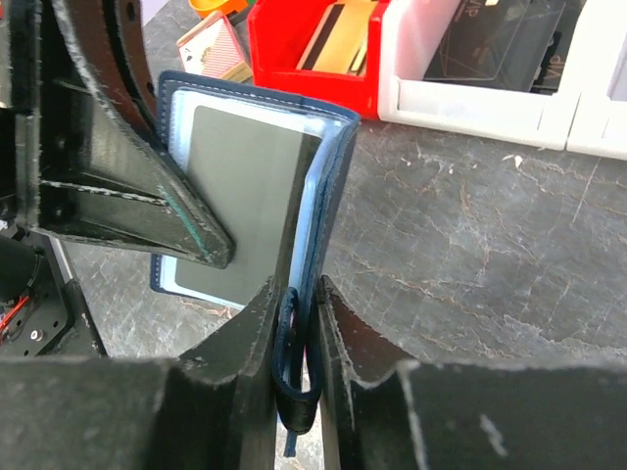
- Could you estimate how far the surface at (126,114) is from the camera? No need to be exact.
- The camera is 16 cm from the surface at (126,114).
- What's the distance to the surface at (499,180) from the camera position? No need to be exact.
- I'd say 28 cm.
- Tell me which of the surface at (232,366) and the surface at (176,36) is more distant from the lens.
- I'd go with the surface at (176,36).
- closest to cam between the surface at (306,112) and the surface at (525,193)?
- The surface at (306,112) is the nearer one.
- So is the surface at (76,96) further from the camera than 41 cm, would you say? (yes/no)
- no
